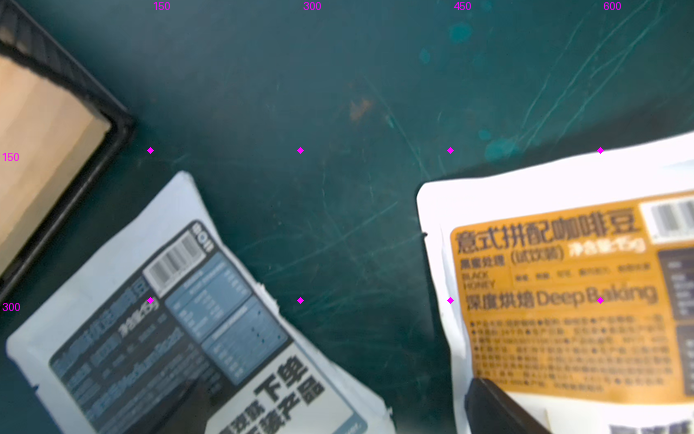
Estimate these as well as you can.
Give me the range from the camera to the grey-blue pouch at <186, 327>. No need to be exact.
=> ~98 mm.
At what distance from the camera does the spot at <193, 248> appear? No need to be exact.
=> ~100 mm.
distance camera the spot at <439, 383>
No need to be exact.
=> ~100 mm.
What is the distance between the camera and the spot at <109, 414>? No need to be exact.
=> ~99 mm.
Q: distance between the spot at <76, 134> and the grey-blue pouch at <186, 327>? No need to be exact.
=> ~76 mm.
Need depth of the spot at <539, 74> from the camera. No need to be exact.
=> ~101 mm.
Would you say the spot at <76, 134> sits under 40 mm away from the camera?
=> No.
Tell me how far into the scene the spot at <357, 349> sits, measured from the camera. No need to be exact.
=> ~102 mm.
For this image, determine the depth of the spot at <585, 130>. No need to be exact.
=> ~100 mm.
